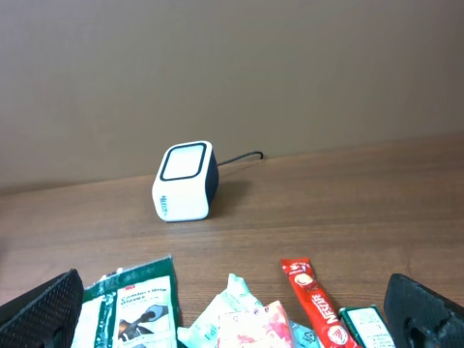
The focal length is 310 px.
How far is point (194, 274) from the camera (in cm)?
38.1
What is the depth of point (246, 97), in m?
0.59
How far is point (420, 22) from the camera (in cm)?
48.3
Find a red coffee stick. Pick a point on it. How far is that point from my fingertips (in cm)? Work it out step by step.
Where the fingertips would meet: at (233, 288), depth ≈ 9.5 cm
Red coffee stick: at (306, 286), depth ≈ 29.4 cm
Forward = object depth - fingertip depth = 29.4 - 9.5 = 19.9 cm
Right of the fingertips ≈ 6.9 cm
Down from the fingertips ≈ 7.2 cm
Distance = √(forward² + right² + down²) = √(19.9² + 6.9² + 7.2²) = 22.3 cm
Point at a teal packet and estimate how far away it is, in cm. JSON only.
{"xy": [130, 313], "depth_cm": 32.4}
